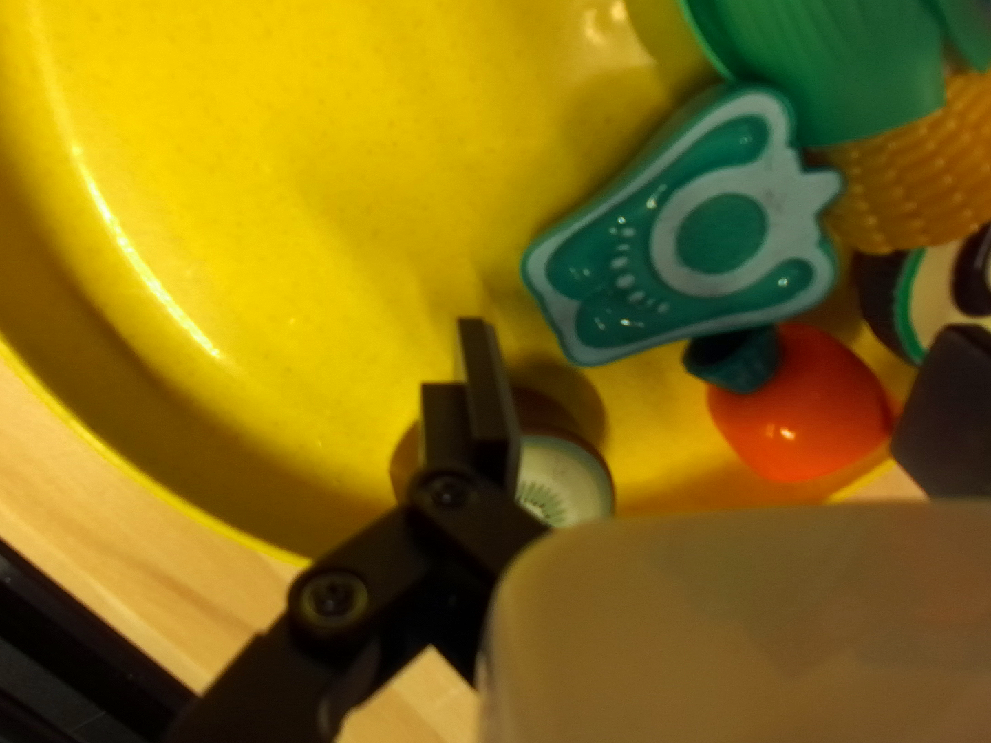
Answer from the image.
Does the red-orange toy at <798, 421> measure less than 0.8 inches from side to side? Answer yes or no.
no

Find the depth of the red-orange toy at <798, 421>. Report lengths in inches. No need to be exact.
6

